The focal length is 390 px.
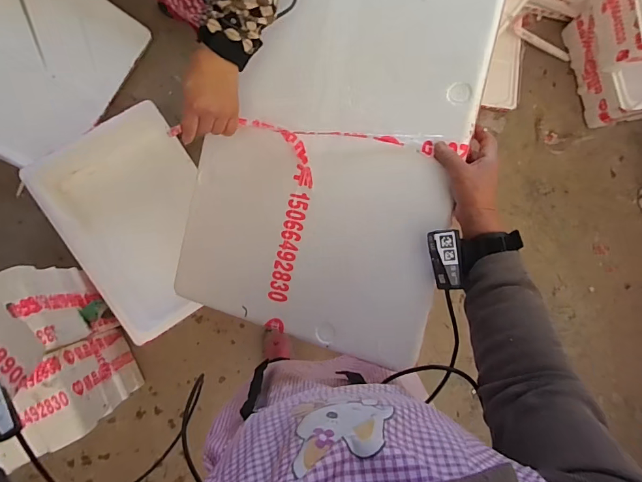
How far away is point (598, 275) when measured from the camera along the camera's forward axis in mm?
1448

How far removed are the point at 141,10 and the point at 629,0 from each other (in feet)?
5.088

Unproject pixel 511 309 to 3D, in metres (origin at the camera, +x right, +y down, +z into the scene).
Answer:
(0.199, 0.072, 0.406)

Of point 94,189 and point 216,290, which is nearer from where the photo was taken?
point 216,290

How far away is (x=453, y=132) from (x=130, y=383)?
43.98 inches

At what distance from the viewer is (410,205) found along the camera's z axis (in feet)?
1.737

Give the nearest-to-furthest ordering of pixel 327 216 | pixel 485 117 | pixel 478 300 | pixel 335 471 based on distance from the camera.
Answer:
pixel 335 471, pixel 478 300, pixel 327 216, pixel 485 117

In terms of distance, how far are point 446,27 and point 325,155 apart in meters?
0.229

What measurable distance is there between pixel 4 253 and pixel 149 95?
0.666 meters

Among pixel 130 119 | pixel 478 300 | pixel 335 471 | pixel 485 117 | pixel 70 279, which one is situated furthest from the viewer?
pixel 485 117

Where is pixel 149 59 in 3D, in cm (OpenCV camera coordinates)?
(-58.4, -61.9, 132.5)

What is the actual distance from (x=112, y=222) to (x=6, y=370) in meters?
0.803

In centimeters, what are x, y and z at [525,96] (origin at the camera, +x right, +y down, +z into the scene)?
(77.3, -54.4, 147.0)

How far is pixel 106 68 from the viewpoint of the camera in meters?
1.281

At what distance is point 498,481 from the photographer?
0.190 meters

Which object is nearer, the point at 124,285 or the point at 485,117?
the point at 124,285

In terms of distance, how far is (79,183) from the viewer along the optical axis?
3.815ft

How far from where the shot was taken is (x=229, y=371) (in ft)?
4.146

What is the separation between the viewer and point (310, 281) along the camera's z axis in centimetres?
56.8

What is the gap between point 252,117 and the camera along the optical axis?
1.919 ft

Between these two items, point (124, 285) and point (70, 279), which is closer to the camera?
point (70, 279)

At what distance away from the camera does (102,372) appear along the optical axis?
1.009m

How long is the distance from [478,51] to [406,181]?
0.185 meters
